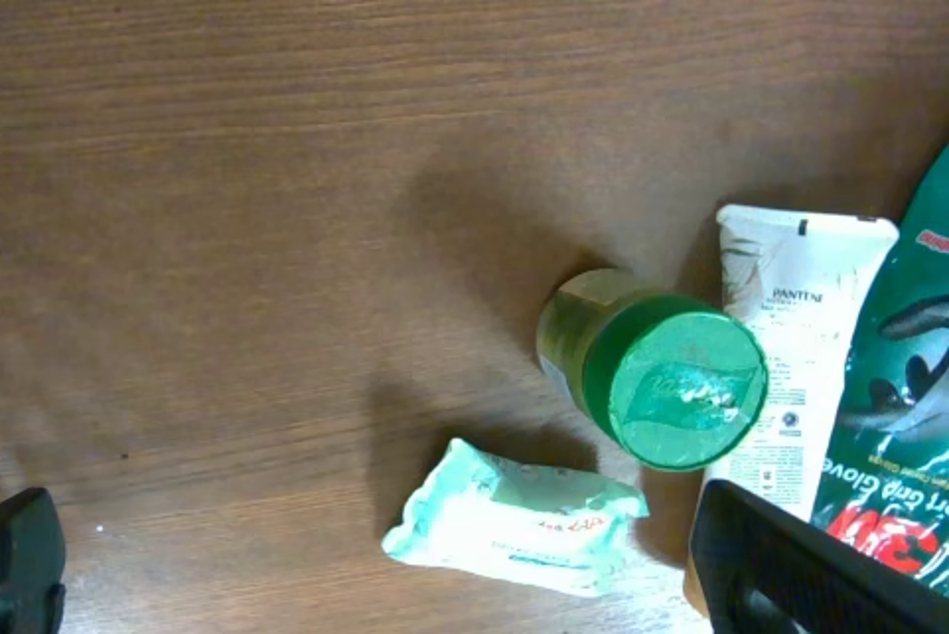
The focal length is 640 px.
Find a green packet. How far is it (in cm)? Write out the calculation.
Pixel: (519, 522)
Edges: (413, 496), (619, 548)
Size in pixels = sqrt((619 - 413)^2 + (548 - 496)^2) = 212 px
True size: about 10.7 cm
Depth = focal length * true size / size in pixels = 640 * 10.7 / 212 = 32.3 cm
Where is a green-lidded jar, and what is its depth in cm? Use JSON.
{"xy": [654, 362], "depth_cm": 23.9}
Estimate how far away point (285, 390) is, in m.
0.315
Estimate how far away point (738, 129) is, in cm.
30.8
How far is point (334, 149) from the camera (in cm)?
29.2
